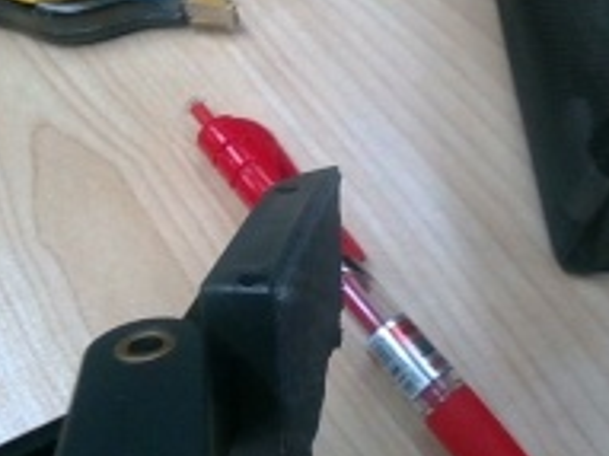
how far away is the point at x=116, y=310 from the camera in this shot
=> Around 0.160 m.
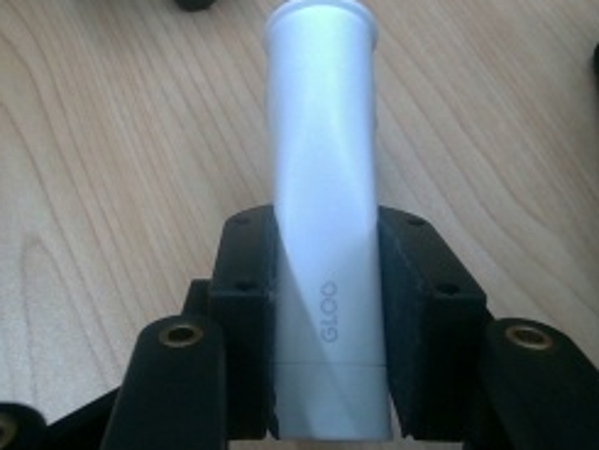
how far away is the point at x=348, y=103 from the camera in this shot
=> Around 0.098 m.
